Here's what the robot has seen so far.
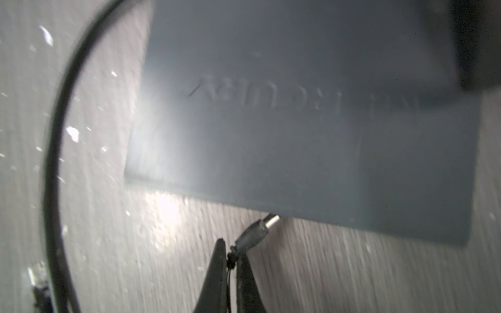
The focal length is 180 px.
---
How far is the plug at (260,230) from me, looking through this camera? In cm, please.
Somewhere near 10.3 centimetres.
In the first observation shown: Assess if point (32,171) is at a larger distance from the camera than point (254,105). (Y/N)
Y
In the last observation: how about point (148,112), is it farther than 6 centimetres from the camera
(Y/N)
Y
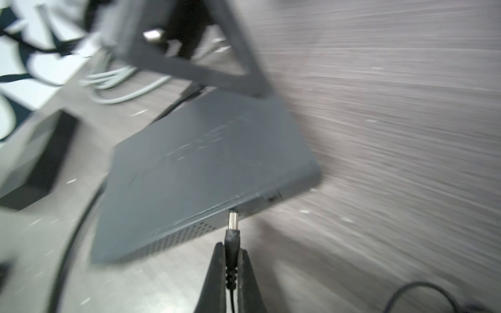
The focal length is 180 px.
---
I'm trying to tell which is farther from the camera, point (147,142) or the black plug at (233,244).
Point (147,142), I'd say.
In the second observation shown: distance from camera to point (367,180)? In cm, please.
The camera is 10.1 centimetres from point (367,180).
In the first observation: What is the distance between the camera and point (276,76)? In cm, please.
It's 10.8 centimetres away.
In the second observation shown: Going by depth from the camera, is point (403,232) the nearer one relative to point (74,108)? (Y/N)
Y
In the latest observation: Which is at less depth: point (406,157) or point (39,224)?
That would be point (406,157).
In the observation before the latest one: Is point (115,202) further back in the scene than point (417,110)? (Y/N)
Y
